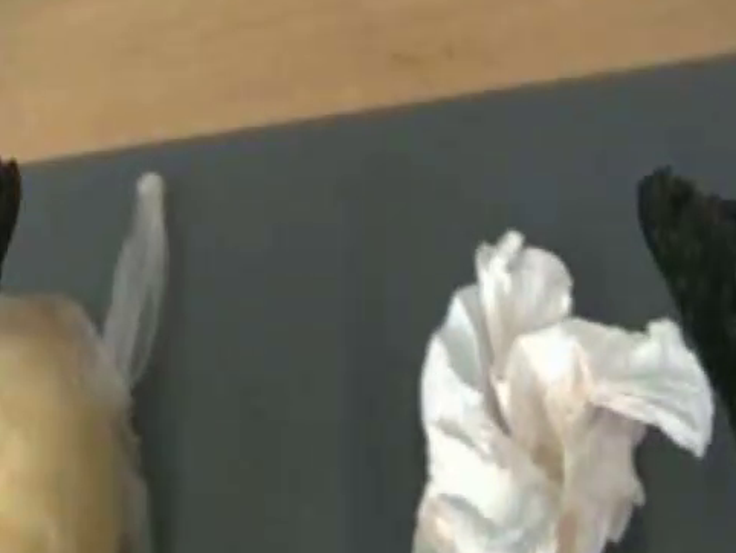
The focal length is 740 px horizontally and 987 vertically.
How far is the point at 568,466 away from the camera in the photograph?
0.542 feet

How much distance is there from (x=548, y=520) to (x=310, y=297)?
0.090 meters

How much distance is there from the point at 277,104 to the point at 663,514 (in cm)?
16.3

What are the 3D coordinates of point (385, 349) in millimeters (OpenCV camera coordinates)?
(4, 15, 214)

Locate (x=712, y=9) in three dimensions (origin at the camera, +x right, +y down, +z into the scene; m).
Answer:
(0.118, -0.070, 0.269)

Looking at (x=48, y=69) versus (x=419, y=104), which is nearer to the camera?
(x=419, y=104)

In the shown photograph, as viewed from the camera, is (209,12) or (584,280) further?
(209,12)

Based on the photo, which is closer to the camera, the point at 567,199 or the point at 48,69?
the point at 567,199

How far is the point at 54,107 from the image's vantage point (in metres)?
0.301

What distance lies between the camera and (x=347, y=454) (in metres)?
0.200

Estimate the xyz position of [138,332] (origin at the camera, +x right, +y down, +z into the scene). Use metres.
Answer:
(-0.070, 0.013, 0.221)

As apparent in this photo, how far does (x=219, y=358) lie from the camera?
0.219 metres

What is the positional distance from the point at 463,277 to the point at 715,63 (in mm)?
104

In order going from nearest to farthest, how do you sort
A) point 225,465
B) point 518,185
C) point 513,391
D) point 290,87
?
point 513,391
point 225,465
point 518,185
point 290,87

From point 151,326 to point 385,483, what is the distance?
82mm

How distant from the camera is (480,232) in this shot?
23.0 centimetres

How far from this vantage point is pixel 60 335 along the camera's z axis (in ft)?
0.630

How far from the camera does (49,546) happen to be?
15.5cm

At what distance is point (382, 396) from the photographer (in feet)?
0.678

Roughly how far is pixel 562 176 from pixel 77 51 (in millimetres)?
215

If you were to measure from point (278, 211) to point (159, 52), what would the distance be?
10.3cm

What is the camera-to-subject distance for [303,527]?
0.191 metres

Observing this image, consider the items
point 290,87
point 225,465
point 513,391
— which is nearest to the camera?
point 513,391
